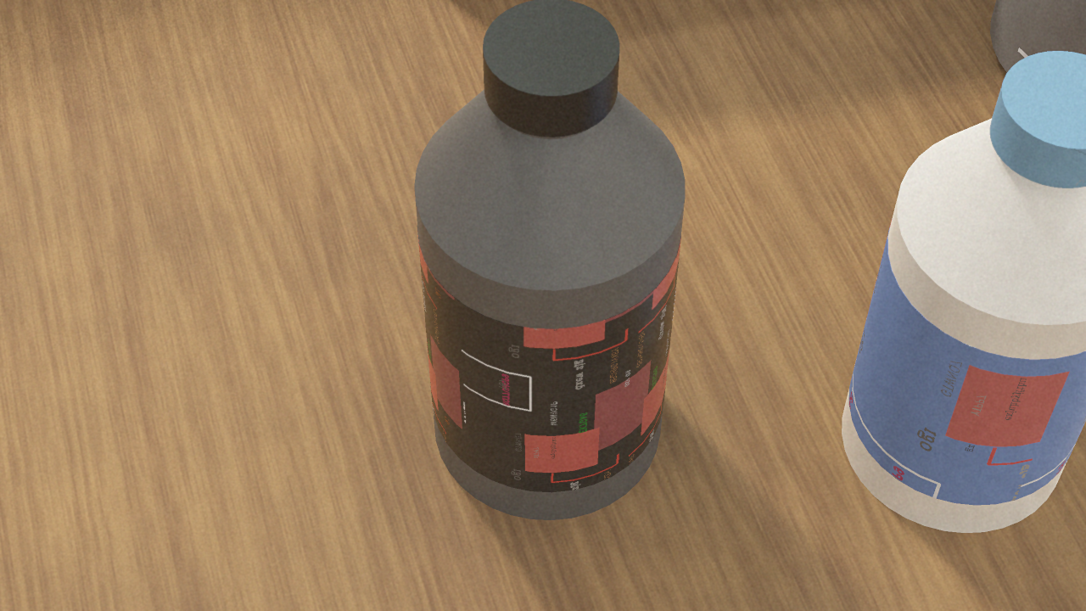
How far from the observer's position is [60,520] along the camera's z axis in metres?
0.482

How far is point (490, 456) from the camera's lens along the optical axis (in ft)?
1.519

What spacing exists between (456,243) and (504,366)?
0.126 ft

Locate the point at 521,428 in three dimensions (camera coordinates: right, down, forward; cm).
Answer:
(-0.6, 3.1, 44.7)

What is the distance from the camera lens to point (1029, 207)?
39.6cm

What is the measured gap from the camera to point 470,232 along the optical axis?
401 mm

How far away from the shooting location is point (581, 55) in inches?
15.01

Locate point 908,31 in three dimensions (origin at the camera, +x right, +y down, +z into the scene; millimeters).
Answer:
(125, -93, 598)

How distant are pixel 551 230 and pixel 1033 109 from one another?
0.360 feet

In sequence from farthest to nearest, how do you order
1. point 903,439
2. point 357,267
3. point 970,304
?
point 357,267 → point 903,439 → point 970,304

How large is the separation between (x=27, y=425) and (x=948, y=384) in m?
0.257

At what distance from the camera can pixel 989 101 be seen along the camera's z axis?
0.579 metres

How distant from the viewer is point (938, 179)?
16.33 inches

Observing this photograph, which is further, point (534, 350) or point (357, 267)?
point (357, 267)

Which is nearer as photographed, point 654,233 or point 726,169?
point 654,233

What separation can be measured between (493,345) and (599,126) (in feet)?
0.208

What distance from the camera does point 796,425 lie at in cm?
50.1

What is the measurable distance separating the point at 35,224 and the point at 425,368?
0.443 feet

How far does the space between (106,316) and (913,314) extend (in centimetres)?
24.1

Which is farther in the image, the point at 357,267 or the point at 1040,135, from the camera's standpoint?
the point at 357,267

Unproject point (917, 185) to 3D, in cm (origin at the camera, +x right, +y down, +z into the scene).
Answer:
(9.0, -2.9, 42.2)

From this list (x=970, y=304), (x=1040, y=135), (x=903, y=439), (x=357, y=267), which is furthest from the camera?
(x=357, y=267)

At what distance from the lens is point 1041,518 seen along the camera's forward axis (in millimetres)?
483
